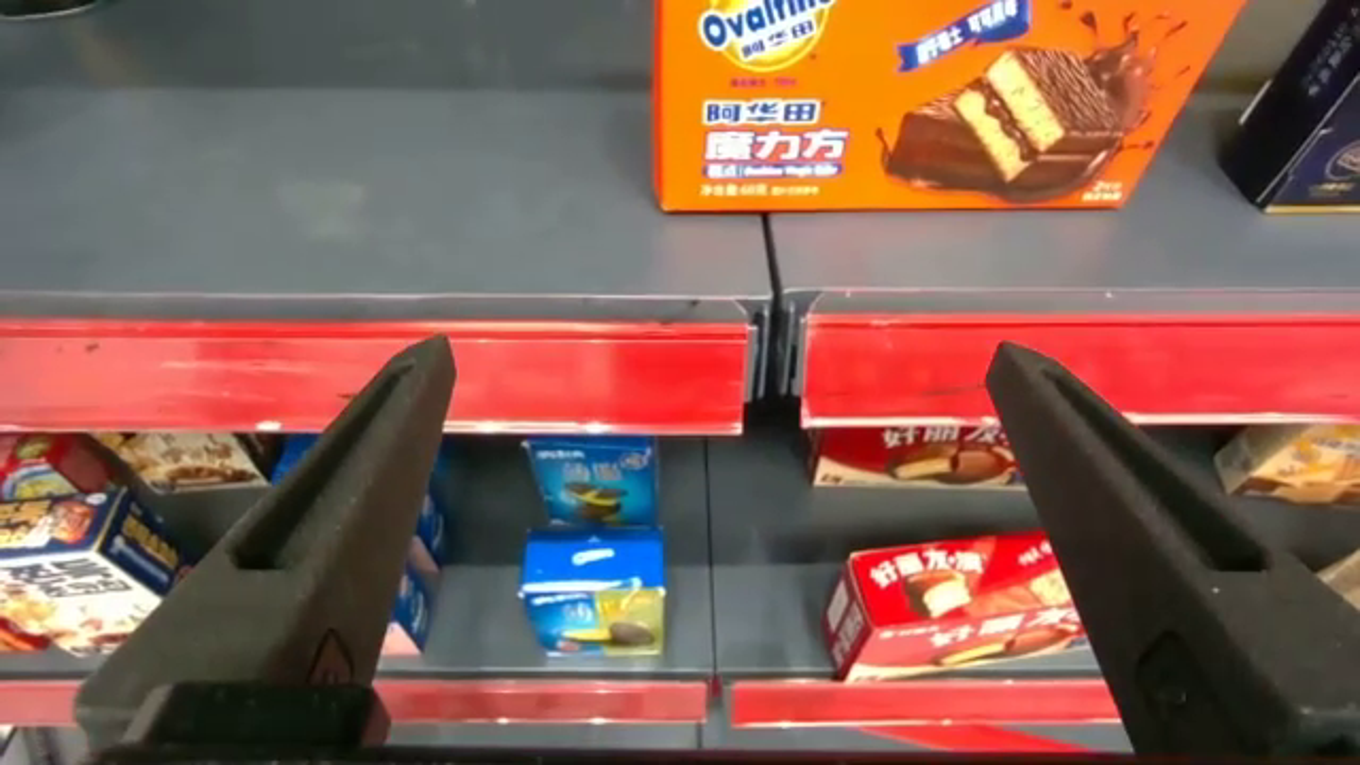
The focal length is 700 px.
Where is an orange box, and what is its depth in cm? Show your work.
Pixel: (936, 96)
Edges: (653, 106), (1182, 106)
Size in the image = 1182 - 653 = 529 px
True size ≈ 17.3 cm
Depth = focal length × true size / size in the image = 700 × 17.3 / 529 = 22.9 cm
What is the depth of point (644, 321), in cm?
23.0
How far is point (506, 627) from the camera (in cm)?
59.2
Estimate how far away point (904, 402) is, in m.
0.24
